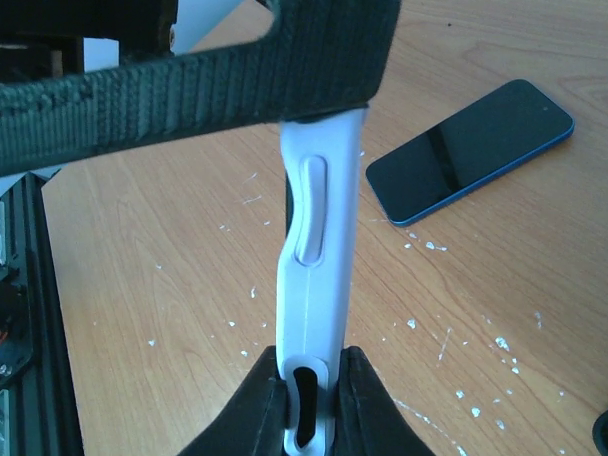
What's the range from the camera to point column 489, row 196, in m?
0.283 meters.
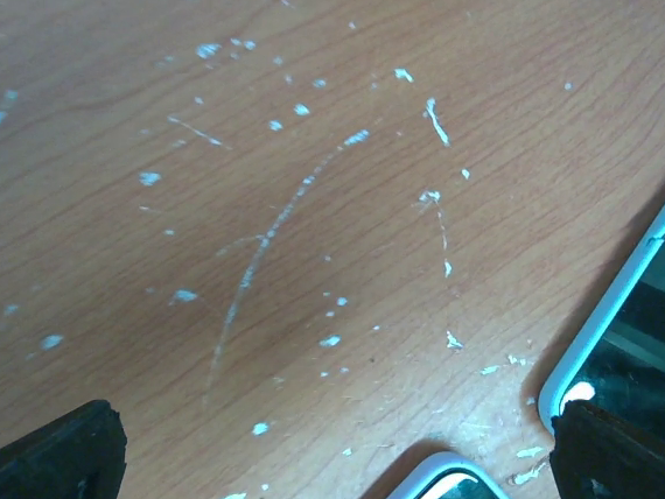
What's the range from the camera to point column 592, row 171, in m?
0.196 meters.
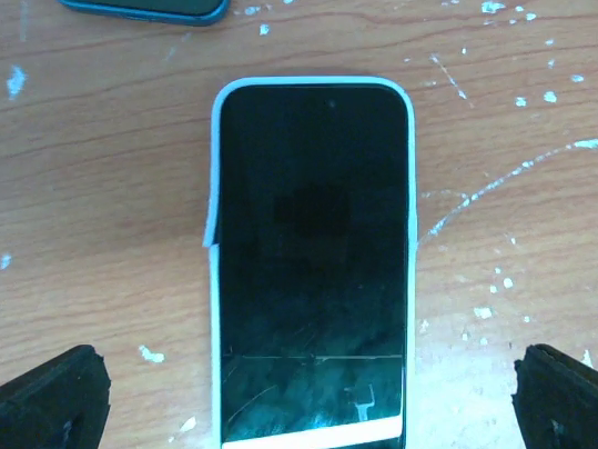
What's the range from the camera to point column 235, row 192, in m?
0.163 meters.
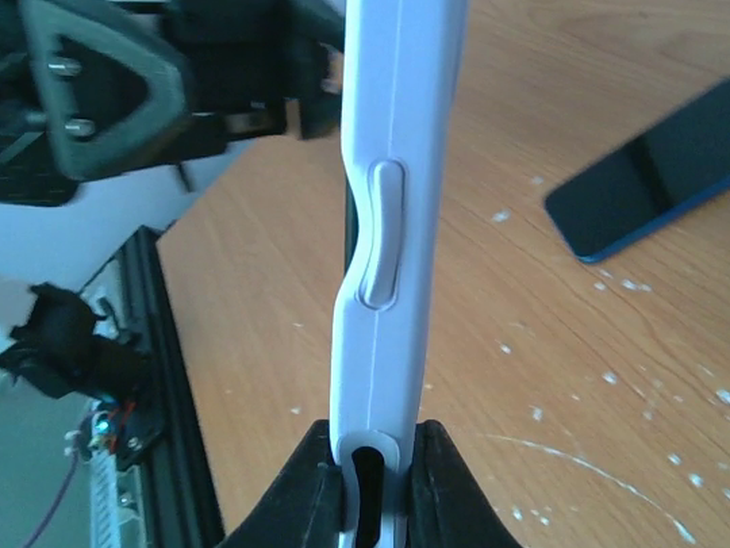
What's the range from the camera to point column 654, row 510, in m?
0.256 meters.
